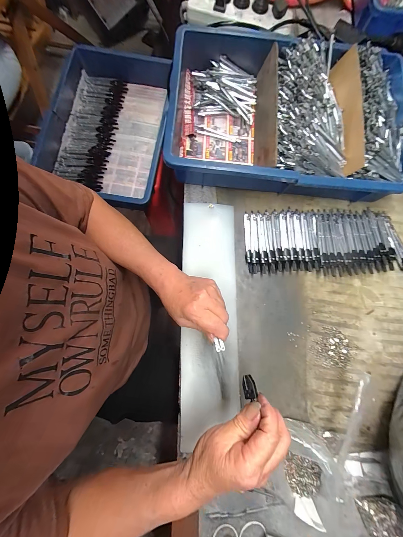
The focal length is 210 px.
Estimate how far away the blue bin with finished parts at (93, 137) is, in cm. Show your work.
Opposite edges: (141, 54), (108, 202)
Actual span ≈ 40.4 cm
Span in pixels = √((141 - 108)² + (202 - 54)²) = 152 px
Depth = focal length · actual span / span in pixels = 210 · 40.4 / 152 = 55.8 cm
